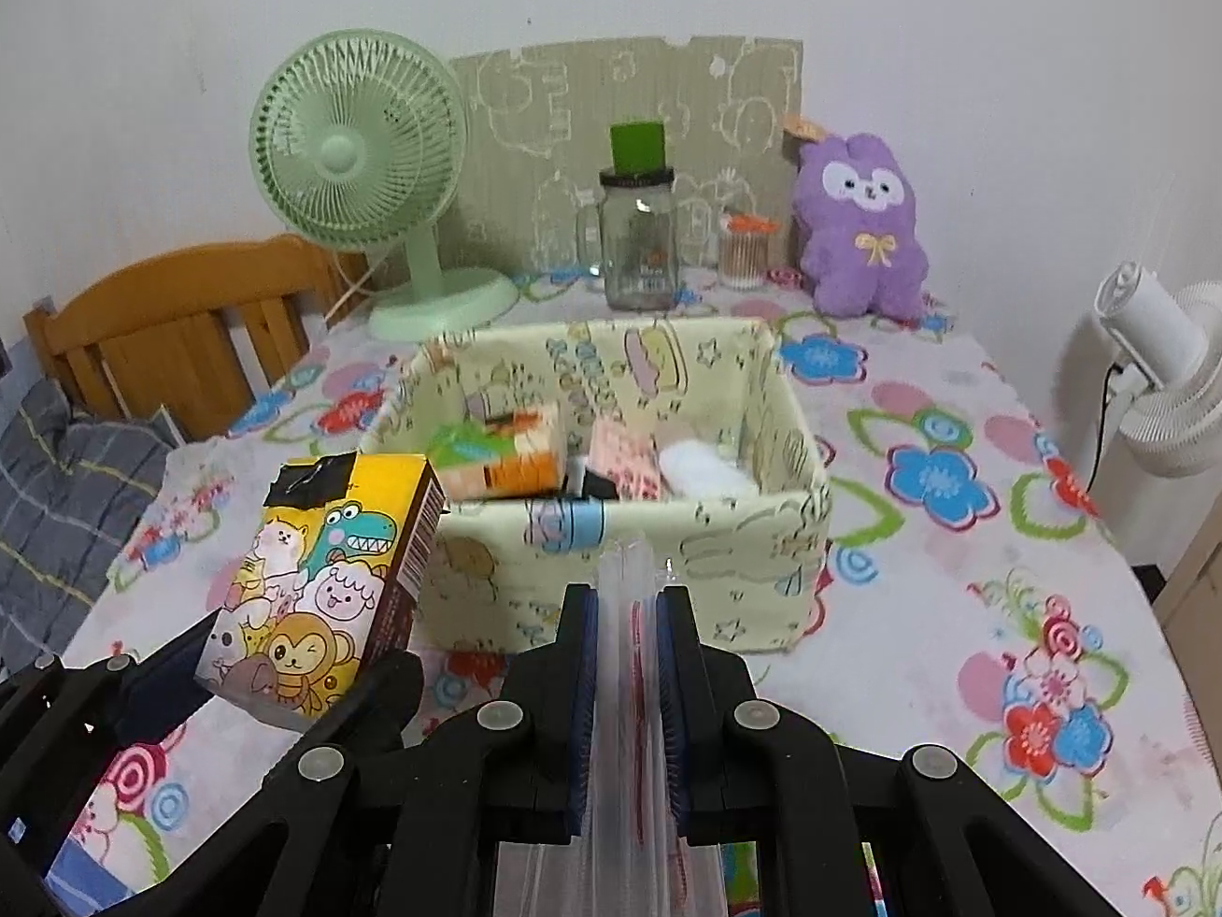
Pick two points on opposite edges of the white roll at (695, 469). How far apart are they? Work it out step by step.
Physical size: about 4.4 cm
Edges: (659, 469), (744, 469)
Size in the image = 744 - 659 = 85 px
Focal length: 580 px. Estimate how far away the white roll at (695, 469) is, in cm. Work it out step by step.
Depth = focal length * physical size / size in the image = 580 * 4.4 / 85 = 30.0 cm
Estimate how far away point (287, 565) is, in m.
0.12
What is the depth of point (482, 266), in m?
0.70
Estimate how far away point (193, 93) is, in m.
0.52
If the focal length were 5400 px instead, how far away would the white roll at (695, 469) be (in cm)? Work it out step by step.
Depth = focal length * physical size / size in the image = 5400 * 4.4 / 85 = 279.5 cm
